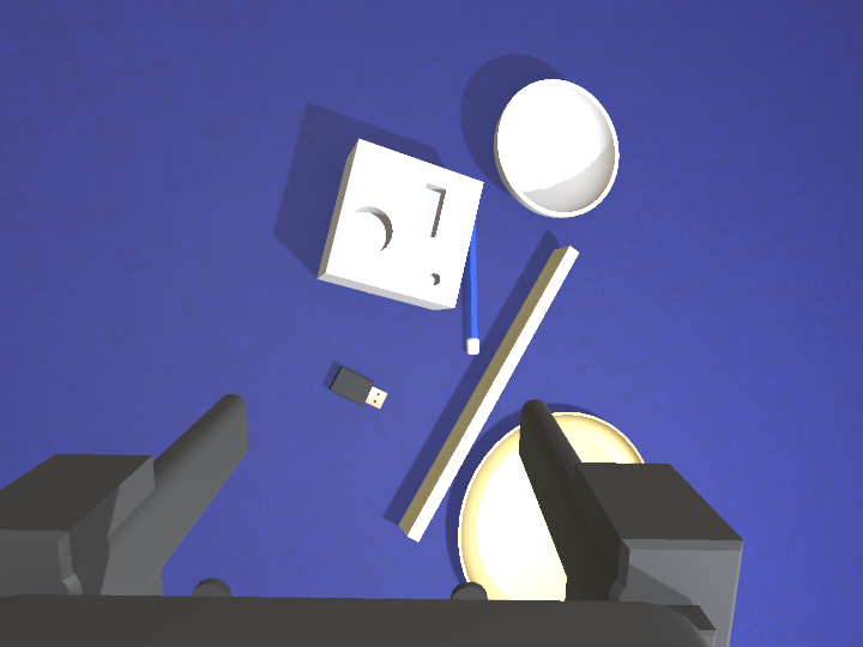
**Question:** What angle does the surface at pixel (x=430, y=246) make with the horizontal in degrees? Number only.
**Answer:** 0

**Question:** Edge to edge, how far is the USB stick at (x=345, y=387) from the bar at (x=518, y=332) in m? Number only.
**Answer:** 0.056

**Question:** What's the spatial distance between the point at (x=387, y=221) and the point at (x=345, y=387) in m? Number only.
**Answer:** 0.114

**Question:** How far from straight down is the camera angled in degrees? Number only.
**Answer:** 18

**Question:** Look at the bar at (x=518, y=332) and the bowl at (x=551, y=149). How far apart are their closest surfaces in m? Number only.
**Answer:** 0.021

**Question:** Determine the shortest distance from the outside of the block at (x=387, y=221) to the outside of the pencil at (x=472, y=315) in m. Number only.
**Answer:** 0.005

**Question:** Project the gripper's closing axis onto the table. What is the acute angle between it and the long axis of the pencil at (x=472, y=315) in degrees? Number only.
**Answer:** 88

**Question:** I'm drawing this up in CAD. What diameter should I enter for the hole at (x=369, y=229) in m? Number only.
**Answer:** 0.029

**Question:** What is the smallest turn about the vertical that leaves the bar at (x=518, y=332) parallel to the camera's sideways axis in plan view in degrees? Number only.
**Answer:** 58

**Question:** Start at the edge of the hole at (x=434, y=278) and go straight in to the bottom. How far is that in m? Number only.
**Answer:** 0.013

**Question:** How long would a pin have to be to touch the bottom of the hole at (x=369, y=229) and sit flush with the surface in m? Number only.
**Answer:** 0.018

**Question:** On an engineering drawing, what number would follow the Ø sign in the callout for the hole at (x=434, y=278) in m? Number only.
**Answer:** 0.008

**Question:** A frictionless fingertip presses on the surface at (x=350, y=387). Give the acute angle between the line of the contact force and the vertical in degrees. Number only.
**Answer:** 0

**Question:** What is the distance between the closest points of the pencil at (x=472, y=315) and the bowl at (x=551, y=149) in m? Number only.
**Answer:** 0.025

